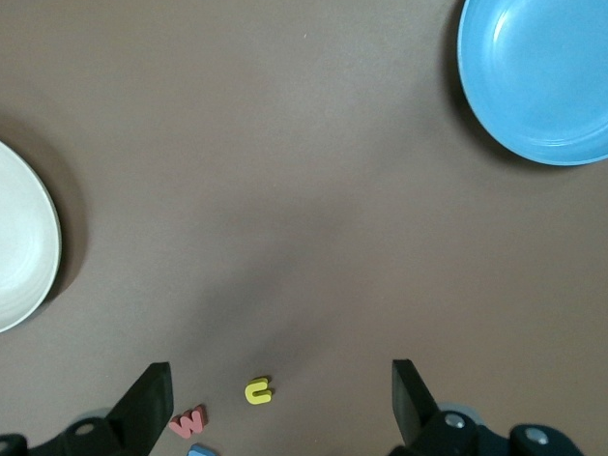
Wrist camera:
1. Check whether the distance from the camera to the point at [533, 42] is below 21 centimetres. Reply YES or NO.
NO.
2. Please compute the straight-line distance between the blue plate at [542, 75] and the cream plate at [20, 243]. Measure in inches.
19.3
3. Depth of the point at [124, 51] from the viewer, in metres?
0.321
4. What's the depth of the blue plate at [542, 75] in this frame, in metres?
0.317
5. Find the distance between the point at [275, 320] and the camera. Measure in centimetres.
36.6
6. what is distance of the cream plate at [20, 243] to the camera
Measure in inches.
13.6
